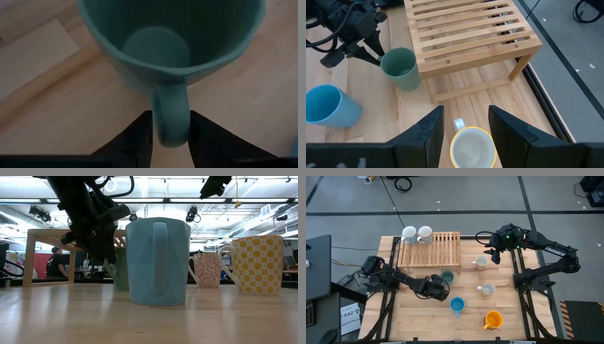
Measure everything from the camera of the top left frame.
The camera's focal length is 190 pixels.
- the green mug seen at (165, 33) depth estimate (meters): 0.161
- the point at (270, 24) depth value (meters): 0.203
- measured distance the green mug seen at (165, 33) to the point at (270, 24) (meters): 0.131
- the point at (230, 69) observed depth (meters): 0.189
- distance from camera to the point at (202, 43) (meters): 0.142
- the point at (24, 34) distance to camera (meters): 0.182
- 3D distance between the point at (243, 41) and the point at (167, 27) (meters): 0.083
